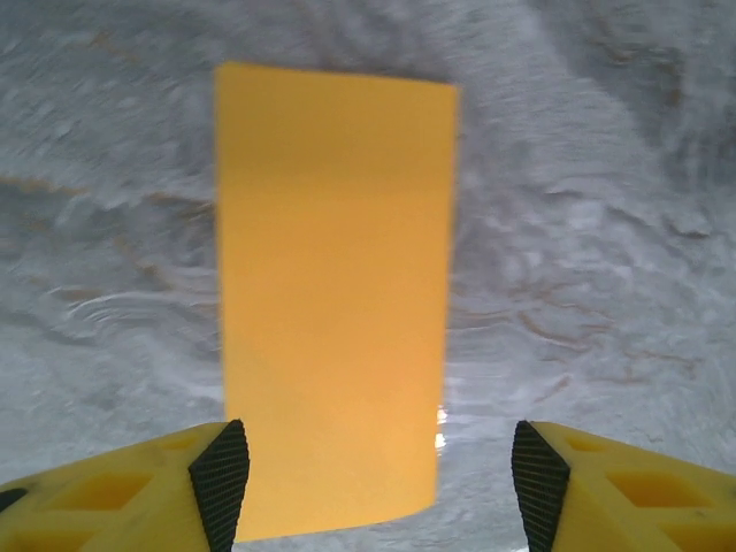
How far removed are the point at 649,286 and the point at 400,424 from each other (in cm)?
16.1

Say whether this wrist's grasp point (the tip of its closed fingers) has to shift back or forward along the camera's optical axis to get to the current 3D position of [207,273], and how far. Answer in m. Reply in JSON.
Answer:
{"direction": "forward", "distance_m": 0.078}

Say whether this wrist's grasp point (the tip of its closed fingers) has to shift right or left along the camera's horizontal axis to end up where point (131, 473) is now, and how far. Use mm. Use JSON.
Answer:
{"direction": "left", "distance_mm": 39}

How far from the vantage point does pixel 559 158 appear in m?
0.22

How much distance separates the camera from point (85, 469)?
68 millimetres

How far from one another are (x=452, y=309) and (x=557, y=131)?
10.0 centimetres

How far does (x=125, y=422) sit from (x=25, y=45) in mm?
133

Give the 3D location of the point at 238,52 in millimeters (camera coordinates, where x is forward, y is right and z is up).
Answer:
(164, -49, 82)

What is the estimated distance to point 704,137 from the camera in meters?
0.25

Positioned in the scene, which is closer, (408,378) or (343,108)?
(343,108)

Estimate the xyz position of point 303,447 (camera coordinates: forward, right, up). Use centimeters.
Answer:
(19.4, -3.0, -7.4)

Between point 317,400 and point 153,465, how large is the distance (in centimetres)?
12.7

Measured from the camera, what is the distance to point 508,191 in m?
0.21

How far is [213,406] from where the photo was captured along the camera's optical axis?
0.18 meters

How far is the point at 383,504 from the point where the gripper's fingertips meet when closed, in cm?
13.9

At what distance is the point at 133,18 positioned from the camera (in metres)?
0.15

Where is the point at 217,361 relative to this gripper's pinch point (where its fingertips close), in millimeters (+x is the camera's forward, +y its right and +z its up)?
(84, -63, 2)

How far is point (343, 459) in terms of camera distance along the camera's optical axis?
0.20 metres

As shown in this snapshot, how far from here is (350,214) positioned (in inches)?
7.35

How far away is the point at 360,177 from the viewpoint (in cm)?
18.6

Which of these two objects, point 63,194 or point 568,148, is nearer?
point 63,194

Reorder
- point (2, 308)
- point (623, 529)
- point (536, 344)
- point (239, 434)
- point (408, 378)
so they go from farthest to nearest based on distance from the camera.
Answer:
point (536, 344) → point (408, 378) → point (2, 308) → point (239, 434) → point (623, 529)

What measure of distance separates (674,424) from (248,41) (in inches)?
12.24

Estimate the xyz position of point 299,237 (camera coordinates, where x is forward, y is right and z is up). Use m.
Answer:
(0.181, -0.030, 0.016)

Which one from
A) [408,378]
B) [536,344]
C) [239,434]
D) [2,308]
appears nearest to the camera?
[239,434]

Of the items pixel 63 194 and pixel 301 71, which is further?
pixel 301 71

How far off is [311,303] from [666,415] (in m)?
0.23
